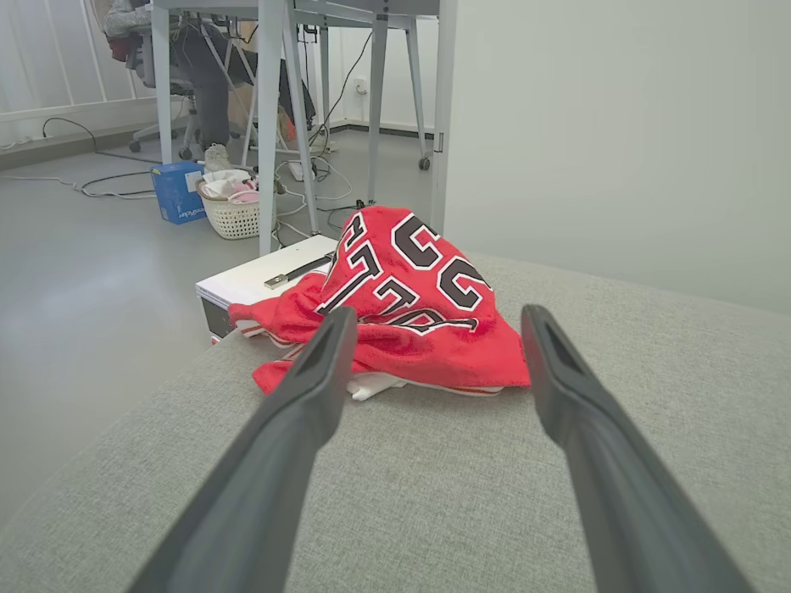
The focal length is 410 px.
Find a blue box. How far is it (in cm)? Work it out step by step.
Position in the image: (175, 176)
Opposite edges: (175, 162), (184, 222)
Size in the image = sqrt((184 - 175)^2 + (222 - 162)^2) = 61 px
Actual size ≈ 21.3 cm
Distance = focal length * actual size / size in the image = 410 * 21.3 / 61 = 143.2 cm
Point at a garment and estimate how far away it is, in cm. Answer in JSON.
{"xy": [439, 341], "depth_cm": 26.3}
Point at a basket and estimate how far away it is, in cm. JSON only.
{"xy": [236, 217], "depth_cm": 136.7}
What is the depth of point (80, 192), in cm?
188.7
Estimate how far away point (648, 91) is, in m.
0.566
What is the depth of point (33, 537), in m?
0.225
